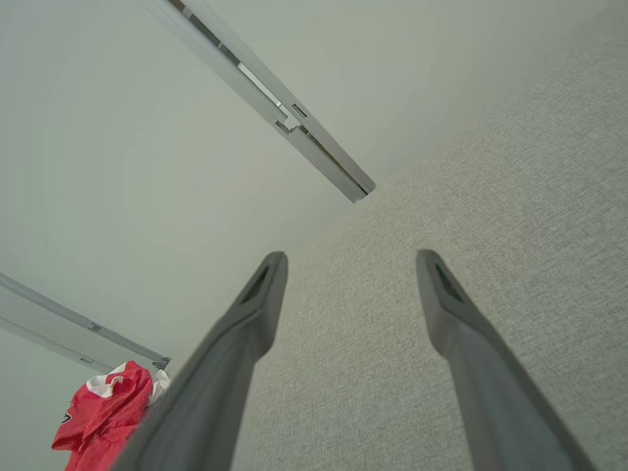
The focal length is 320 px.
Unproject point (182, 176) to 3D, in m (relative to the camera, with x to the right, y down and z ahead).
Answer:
(-0.316, -0.141, 0.802)

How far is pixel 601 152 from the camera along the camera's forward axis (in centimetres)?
20.9

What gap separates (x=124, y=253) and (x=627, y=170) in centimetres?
107.7

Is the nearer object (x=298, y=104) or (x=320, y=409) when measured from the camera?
(x=320, y=409)

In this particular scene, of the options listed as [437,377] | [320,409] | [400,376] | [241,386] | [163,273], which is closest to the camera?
[241,386]

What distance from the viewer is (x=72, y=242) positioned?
3.124ft

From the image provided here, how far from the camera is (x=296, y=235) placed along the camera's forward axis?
34.54 inches

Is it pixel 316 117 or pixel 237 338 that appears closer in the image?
pixel 237 338

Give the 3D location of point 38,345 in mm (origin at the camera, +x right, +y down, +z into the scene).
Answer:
(-861, 344, 1046)

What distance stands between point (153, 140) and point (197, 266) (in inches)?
14.84

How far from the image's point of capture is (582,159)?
217 mm

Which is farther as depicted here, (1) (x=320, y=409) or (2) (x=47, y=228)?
(2) (x=47, y=228)

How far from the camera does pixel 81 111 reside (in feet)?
2.381

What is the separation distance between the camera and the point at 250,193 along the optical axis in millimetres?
815

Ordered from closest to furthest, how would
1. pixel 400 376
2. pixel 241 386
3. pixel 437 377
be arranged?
pixel 241 386
pixel 437 377
pixel 400 376

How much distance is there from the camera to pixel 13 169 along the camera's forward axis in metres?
0.826

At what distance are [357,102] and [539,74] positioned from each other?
384mm

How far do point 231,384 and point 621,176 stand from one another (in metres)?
0.255

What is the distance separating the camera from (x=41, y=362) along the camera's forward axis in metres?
1.024

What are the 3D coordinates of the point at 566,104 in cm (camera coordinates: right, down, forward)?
(22.5, -11.7, 26.5)

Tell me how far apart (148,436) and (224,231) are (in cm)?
85.9

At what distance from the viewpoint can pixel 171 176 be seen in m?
0.805

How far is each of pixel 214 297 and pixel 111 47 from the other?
27.50 inches
